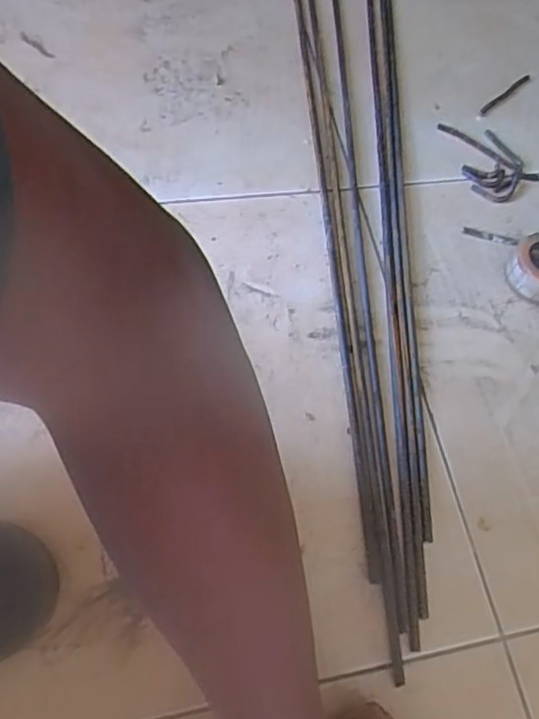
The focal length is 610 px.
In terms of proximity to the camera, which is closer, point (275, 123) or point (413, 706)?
point (413, 706)

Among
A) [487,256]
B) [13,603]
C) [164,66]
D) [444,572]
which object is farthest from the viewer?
[164,66]

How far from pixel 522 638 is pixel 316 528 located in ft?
0.63

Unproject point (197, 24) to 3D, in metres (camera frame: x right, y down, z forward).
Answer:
(-0.089, -0.417, 0.767)

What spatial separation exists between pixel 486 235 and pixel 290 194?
0.744ft

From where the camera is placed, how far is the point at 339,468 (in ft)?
1.80

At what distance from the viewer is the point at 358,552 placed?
518mm

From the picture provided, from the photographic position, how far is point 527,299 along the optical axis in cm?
63.5

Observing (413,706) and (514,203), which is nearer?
(413,706)

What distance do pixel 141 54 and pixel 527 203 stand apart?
0.50 metres

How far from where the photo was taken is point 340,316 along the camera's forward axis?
62.1 cm

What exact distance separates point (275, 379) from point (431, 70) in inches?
19.13

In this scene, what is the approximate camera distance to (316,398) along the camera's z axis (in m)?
0.58

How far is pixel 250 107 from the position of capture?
73.1cm

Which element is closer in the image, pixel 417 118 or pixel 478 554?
pixel 478 554

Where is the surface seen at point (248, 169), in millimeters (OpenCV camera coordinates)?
(-22, -212, 683)

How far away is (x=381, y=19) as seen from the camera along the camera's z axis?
820 mm

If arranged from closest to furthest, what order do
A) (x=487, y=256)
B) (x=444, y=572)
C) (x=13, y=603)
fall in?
(x=13, y=603), (x=444, y=572), (x=487, y=256)

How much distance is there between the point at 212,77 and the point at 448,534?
581 mm

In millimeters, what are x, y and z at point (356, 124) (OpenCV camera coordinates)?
(105, -282, 731)

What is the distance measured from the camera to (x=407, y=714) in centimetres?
46.3

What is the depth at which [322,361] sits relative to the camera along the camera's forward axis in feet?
1.96
